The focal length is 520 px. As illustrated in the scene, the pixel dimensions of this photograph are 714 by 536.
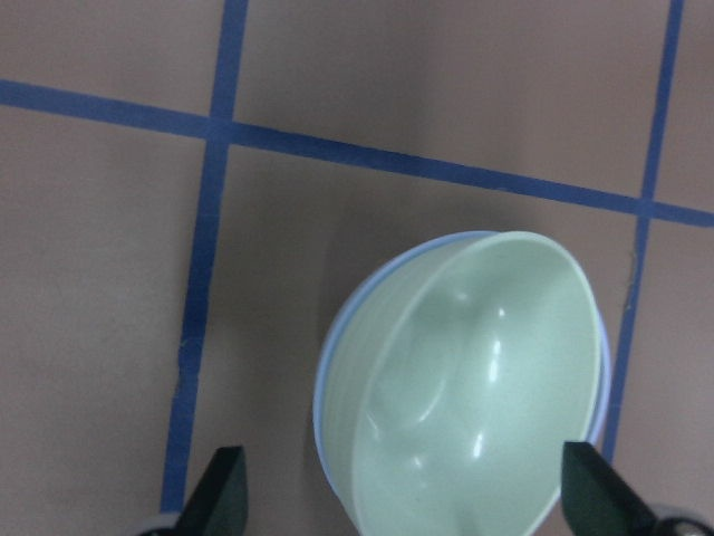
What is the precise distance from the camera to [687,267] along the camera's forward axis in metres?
0.315

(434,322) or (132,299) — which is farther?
(434,322)

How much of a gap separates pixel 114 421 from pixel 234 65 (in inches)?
6.45

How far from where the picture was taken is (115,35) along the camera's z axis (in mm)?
212

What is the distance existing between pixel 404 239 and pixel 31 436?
185mm

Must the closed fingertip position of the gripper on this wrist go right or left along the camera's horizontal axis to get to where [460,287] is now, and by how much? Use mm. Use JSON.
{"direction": "right", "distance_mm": 35}

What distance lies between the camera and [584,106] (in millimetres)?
282

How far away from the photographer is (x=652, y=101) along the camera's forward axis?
0.296 meters

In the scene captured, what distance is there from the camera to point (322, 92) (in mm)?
239

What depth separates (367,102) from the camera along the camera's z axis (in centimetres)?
24.6

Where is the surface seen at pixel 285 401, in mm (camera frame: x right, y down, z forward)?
(-35, 62, 245)

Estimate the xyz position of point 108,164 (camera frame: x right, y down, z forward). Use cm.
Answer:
(-10.5, -4.4, 21.5)

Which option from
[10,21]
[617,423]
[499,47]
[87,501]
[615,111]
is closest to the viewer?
[10,21]

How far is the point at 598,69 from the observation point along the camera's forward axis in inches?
11.15

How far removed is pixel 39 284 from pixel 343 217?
0.131 m

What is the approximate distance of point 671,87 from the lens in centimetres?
29.9

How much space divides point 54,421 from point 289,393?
0.099m

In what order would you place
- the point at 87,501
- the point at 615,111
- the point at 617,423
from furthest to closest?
the point at 617,423
the point at 615,111
the point at 87,501

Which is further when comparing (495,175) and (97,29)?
(495,175)

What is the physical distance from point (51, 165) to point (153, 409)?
111 mm

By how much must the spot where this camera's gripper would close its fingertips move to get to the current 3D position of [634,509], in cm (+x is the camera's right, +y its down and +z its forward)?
(4.6, -0.6, -5.0)

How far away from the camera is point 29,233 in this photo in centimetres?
20.9

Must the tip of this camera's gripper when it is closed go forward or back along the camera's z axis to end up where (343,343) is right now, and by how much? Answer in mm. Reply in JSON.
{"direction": "forward", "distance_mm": 41}

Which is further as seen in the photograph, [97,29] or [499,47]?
[499,47]

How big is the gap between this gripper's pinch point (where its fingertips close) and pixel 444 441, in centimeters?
10.6

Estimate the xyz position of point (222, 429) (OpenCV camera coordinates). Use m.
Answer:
(-0.063, 0.073, 0.238)

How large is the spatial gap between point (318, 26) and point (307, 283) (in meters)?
0.118
